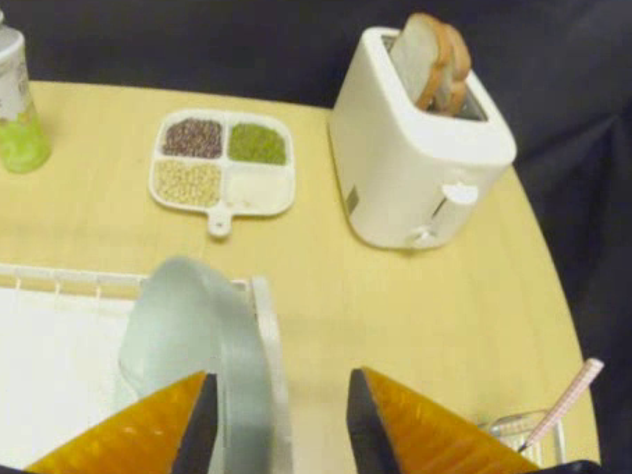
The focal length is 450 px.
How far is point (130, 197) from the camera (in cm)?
47.2
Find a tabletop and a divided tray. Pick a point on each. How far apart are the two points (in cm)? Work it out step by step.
Tabletop: at (389, 317), depth ≈ 44.7 cm
Divided tray: at (222, 162), depth ≈ 52.1 cm
Gap across the image ≈ 26.4 cm
Depth gap = 52.1 - 44.7 = 7.4 cm
Distance = sqrt(gap across the image^2 + depth gap^2) = sqrt(26.4^2 + 7.4^2) = 27.4 cm
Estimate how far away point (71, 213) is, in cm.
43.7
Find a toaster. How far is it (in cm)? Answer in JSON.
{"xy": [416, 149], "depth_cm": 38.3}
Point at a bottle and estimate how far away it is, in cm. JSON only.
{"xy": [4, 88], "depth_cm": 36.4}
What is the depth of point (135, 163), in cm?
50.7
